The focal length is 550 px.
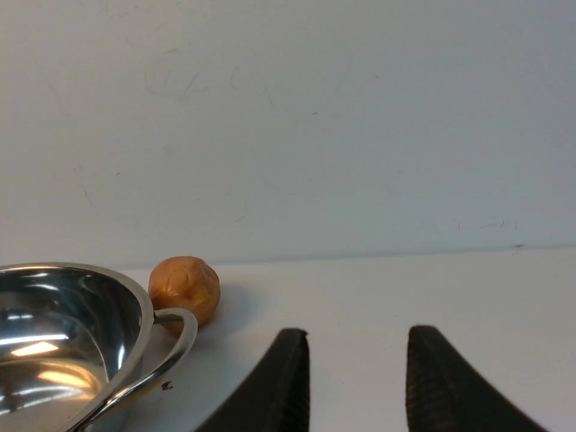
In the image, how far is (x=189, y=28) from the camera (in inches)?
20.97

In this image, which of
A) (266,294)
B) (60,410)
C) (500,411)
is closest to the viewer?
(500,411)

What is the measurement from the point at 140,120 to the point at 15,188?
0.167m

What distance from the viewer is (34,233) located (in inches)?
25.52

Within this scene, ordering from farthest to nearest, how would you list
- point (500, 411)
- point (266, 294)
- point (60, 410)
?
point (266, 294) → point (60, 410) → point (500, 411)

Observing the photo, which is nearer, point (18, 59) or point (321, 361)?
point (321, 361)

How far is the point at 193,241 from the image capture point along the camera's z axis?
0.633m

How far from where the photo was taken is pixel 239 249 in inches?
24.85

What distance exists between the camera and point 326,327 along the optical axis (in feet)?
1.588

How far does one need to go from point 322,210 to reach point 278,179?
0.059 meters

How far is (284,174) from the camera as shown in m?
0.585

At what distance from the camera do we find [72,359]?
0.463 m

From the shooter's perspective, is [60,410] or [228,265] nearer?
[60,410]

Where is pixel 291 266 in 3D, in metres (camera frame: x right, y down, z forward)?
(0.003, 0.056, 0.604)

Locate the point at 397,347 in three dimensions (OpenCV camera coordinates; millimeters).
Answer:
(91, 110, 447)

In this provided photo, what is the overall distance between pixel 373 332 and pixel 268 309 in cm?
10.6

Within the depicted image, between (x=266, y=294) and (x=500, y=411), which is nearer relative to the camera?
(x=500, y=411)

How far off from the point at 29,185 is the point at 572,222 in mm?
589

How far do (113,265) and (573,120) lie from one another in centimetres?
52.6

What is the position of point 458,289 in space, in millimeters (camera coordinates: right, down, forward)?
(166, 72, 522)

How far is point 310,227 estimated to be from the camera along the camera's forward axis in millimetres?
609

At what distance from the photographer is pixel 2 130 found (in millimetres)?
594

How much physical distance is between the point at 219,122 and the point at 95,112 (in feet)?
0.405
